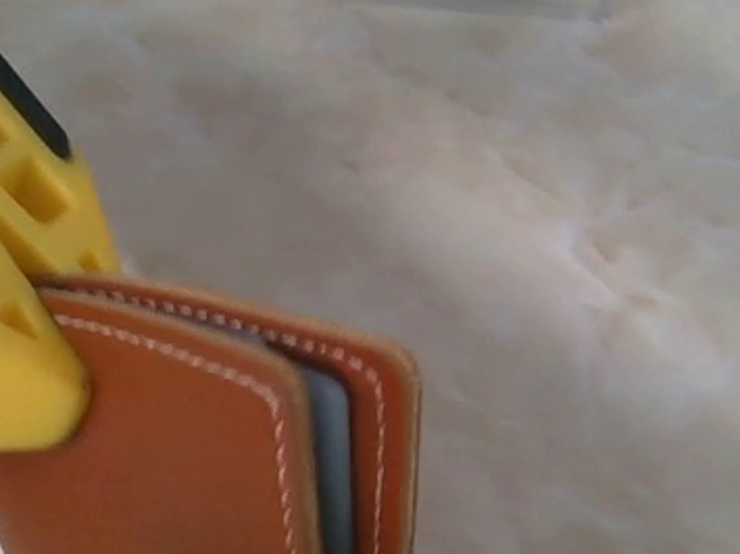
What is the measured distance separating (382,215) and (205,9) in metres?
0.13

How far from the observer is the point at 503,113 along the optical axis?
284 millimetres

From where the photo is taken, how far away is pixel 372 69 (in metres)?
0.30

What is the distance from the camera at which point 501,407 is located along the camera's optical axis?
22.6 cm

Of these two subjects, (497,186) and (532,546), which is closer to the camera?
(532,546)

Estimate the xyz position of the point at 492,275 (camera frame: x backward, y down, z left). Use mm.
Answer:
(-249, 0, -37)

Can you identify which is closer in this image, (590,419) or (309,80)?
(590,419)

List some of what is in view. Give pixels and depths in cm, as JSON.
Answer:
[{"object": "brown card holder", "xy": [188, 471], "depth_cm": 10.6}]

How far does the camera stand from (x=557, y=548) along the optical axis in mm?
203

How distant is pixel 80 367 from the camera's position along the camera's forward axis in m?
0.11

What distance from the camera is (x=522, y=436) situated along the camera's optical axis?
0.22m

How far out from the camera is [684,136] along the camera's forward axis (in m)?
0.27

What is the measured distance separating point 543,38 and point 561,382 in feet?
0.44

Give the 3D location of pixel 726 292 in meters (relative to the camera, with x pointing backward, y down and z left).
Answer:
(-0.237, 0.005, -0.101)

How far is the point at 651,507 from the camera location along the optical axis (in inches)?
8.11

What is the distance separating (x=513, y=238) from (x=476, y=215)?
1.4 centimetres

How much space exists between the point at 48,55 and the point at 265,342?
277 mm

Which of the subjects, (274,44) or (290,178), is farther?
(274,44)
